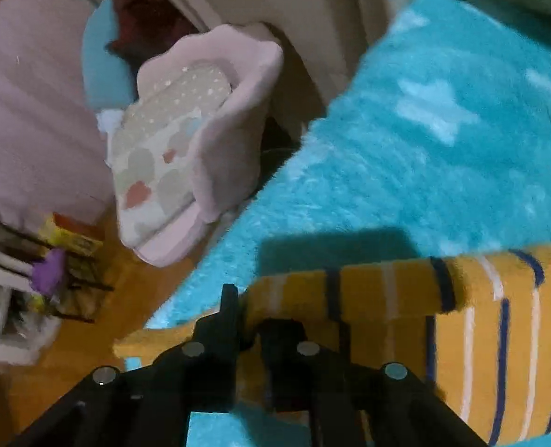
The Euclidean distance from the striped sleeve near (387, 284) to the spot at pixel (165, 84) measures 86 cm.
The estimated depth of the blanket near (457, 139) from the camera is 13 cm.
Of the striped sleeve near (387, 284) and the spot at pixel (213, 46), the one with the larger depth is the spot at pixel (213, 46).
The distance separating the spot at pixel (384, 80) and the blanket near (457, 139) is roughly 6 cm.
Of the spot at pixel (37, 66) and the spot at pixel (301, 233), the camera is farther from the spot at pixel (37, 66).
Of the spot at pixel (384, 80) and the spot at pixel (94, 189), the more remote from the camera is the spot at pixel (94, 189).
